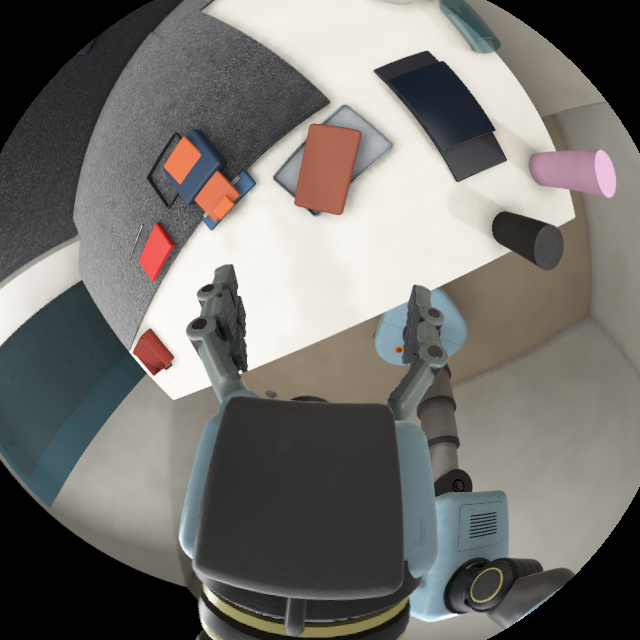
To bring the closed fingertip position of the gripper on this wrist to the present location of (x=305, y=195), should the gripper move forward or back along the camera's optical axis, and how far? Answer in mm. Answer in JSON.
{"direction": "forward", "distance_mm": 187}

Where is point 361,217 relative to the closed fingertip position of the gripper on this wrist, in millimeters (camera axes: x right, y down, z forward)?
(72, -167, 216)

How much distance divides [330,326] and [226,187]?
382 millimetres

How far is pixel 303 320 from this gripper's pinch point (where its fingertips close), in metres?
0.373

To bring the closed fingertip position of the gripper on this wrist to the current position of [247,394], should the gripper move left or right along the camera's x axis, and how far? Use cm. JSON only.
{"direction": "left", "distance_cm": 2.6}

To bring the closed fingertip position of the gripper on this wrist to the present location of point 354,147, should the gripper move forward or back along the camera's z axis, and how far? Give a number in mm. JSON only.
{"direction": "forward", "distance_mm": 124}

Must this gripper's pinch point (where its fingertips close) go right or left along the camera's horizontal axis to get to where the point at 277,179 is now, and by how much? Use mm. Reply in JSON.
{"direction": "left", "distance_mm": 83}

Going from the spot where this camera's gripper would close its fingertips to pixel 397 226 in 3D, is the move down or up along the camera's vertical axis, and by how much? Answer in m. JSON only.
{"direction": "up", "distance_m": 0.151}

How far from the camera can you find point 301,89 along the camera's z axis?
0.225 m

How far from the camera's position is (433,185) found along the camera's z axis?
0.293 meters

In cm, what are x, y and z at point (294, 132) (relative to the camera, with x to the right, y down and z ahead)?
(-4.7, -34.3, 29.2)

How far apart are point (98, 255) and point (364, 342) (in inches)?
62.74

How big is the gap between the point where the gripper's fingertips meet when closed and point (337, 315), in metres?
0.343

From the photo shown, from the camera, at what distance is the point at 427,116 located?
0.693ft

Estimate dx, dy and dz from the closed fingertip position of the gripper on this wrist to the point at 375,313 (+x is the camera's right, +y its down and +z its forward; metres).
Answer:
(0.117, 0.005, 0.315)

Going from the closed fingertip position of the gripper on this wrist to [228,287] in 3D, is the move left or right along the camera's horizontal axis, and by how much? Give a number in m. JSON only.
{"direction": "left", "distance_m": 0.055}

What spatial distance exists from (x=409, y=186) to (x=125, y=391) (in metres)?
1.779

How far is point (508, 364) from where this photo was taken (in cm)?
119.3

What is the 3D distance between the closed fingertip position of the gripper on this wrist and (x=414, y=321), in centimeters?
6.3

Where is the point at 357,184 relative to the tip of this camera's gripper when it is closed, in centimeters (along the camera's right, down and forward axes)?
(6.3, -22.0, 18.4)
